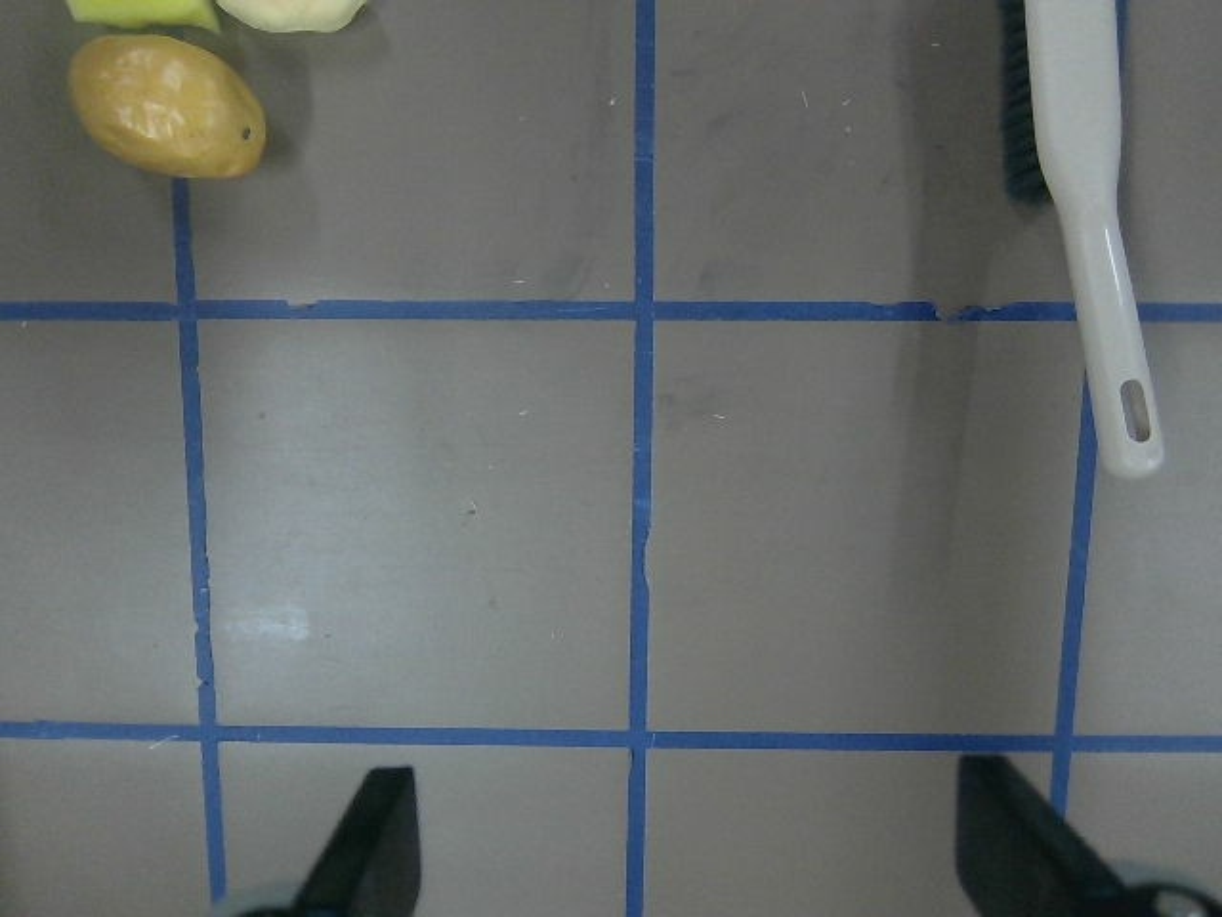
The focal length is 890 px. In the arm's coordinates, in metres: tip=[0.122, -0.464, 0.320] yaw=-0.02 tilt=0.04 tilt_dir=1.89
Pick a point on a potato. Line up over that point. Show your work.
Potato: pixel (167, 106)
Where the gripper would land: (650, 527)
Offset right in the picture ≈ -0.217 m
Offset up in the picture ≈ 0.209 m
Picture right, in the arm's axes = (cos(yaw), sin(yaw)) = (cos(-0.02), sin(-0.02)) = (1.000, -0.020)
Picture up, in the arm's axes = (-sin(yaw), cos(yaw)) = (0.020, 1.000)
Move = offset right · picture right + offset up · picture up = -0.217 · (1.000, -0.020) + 0.209 · (0.020, 1.000) = (-0.213, 0.213) m
Goal = tip + move = (0.122, -0.464) + (-0.213, 0.213) = (-0.091, -0.251) m
Length of the move = √((-0.213)² + 0.213²) = 0.301 m
Lined up to begin with (within 0.02 m)? 0.301 ≥ 0.02, so no
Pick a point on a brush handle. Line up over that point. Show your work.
Brush handle: pixel (1108, 287)
Where the gripper would land: (650, 527)
Offset right in the picture ≈ 0.205 m
Offset up in the picture ≈ 0.114 m
Picture right, in the arm's axes = (cos(yaw), sin(yaw)) = (cos(-0.02), sin(-0.02)) = (1.000, -0.020)
Picture up, in the arm's axes = (-sin(yaw), cos(yaw)) = (0.020, 1.000)
Move = offset right · picture right + offset up · picture up = 0.205 · (1.000, -0.020) + 0.114 · (0.020, 1.000) = (0.207, 0.110) m
Goal = tip + move = (0.122, -0.464) + (0.207, 0.110) = (0.329, -0.354) m
Length of the move = √(0.207² + 0.110²) = 0.234 m
Lined up to begin with (within 0.02 m)? 0.234 ≥ 0.02, so no
